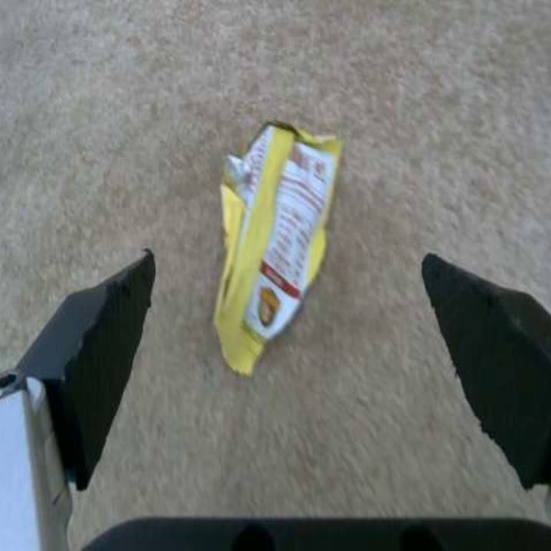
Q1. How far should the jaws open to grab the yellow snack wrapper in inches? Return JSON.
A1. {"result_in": 2.1}

